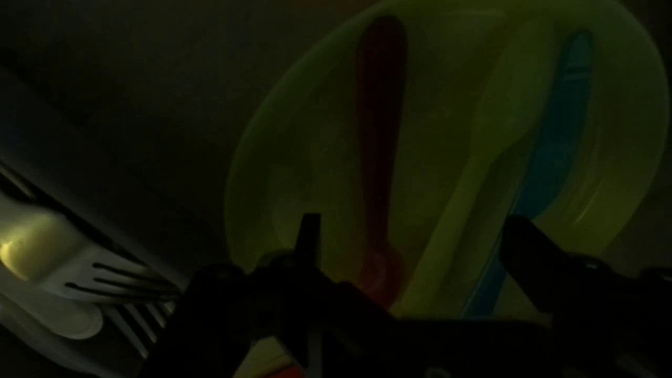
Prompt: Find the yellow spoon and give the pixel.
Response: (478, 158)

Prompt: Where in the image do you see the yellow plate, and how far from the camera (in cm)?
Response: (310, 153), 15.7 centimetres

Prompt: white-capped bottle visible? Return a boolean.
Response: False

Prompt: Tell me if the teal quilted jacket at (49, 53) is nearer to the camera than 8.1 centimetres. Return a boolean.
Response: Not in view.

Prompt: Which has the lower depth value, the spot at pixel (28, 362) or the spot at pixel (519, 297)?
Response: The spot at pixel (28, 362).

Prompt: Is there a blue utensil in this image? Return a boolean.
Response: True

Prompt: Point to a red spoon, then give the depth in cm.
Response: (379, 158), 16.0 centimetres

